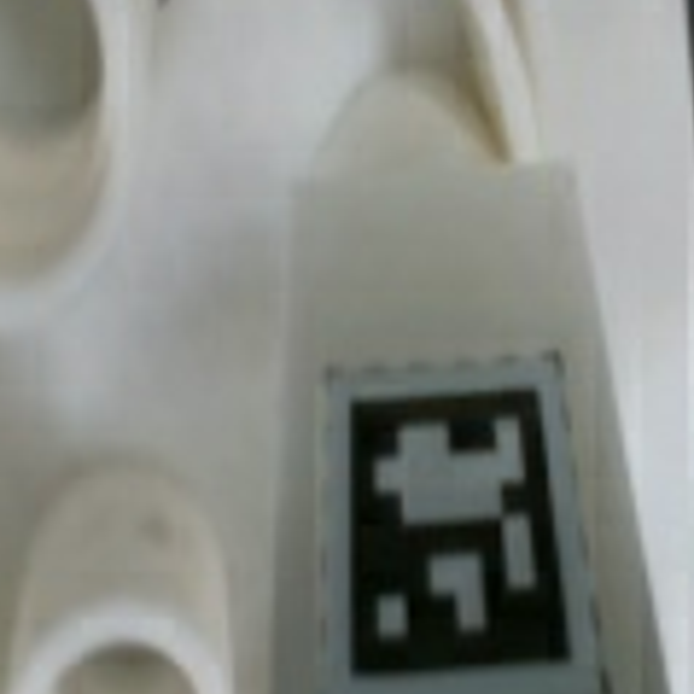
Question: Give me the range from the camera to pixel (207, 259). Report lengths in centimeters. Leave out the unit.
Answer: 14.1

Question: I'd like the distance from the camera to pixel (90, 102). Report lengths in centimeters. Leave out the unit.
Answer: 13.5

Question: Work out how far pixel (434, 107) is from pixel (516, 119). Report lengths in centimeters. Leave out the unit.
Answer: 1.4

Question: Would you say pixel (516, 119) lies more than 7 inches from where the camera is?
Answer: no

